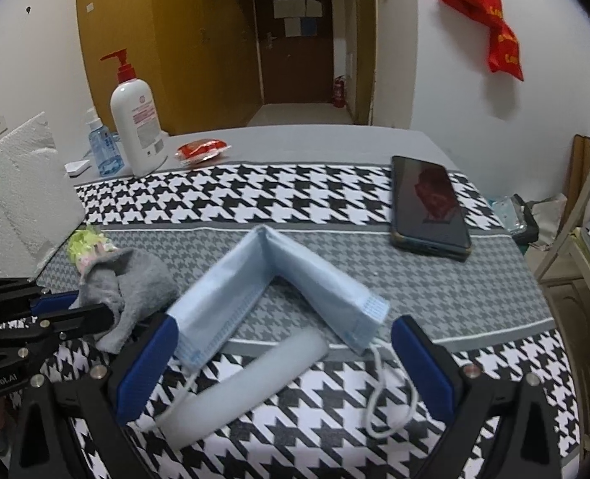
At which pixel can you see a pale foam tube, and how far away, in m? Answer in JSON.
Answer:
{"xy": [242, 385], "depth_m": 0.120}

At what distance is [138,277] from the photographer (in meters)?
0.143

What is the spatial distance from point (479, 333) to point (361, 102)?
274.3cm

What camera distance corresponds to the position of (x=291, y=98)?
134.05 inches

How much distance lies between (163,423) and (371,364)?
12.4cm

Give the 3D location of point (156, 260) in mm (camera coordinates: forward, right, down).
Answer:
(154, -93, 14)

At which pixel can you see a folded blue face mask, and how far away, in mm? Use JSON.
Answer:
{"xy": [291, 262], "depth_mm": 150}

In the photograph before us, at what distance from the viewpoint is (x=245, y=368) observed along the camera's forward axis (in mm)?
129

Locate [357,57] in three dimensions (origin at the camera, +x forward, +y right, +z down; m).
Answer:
(2.057, 0.648, -1.826)

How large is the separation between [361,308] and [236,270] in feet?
0.235

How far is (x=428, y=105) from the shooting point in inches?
38.96

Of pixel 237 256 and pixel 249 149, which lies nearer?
pixel 237 256

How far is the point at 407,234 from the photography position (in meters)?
0.199

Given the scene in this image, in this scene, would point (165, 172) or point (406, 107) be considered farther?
point (406, 107)

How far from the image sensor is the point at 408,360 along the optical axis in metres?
0.090

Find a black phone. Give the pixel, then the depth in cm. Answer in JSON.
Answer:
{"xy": [427, 205], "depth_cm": 22.8}

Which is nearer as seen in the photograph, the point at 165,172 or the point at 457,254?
the point at 457,254

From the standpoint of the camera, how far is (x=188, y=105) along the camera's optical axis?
1413mm

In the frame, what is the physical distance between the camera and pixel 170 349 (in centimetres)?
9.6

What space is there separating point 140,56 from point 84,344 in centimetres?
152.2
